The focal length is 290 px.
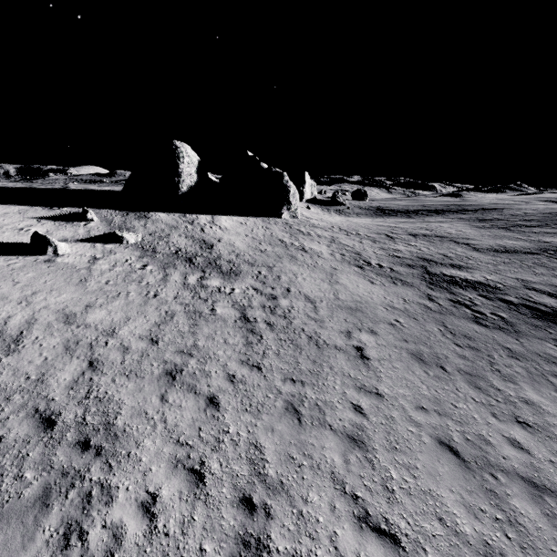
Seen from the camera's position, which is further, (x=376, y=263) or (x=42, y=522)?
(x=376, y=263)

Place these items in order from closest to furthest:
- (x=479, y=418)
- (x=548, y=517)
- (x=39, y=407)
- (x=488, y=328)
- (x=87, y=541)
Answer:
(x=87, y=541) → (x=548, y=517) → (x=39, y=407) → (x=479, y=418) → (x=488, y=328)

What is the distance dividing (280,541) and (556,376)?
11.4 metres

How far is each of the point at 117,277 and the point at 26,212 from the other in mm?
12975

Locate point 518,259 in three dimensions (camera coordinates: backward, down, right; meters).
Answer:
(-24.78, -1.61, 20.37)

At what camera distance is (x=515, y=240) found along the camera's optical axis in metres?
31.5

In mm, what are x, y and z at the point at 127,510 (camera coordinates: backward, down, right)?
(-5654, 4570, -2973)

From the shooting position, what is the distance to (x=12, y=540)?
5051 mm

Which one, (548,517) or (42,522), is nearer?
(42,522)

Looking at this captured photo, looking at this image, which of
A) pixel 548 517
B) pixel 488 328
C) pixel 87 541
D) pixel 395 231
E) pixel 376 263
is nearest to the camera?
pixel 87 541

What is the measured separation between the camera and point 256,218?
34605 mm

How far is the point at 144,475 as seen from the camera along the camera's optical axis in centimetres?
634

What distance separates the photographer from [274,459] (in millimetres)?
6981

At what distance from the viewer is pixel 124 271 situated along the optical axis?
1677 cm

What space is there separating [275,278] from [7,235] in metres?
16.6

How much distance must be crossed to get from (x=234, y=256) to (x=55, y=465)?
16581 mm

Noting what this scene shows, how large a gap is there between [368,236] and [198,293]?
22.7m

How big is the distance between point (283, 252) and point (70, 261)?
14.2m

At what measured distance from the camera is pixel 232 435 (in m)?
7.55

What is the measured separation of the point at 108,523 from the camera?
5423 millimetres

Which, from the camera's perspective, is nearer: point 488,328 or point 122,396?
point 122,396

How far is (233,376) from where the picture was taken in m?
9.68

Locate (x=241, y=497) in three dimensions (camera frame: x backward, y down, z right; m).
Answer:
(-6.11, 4.64, -0.79)
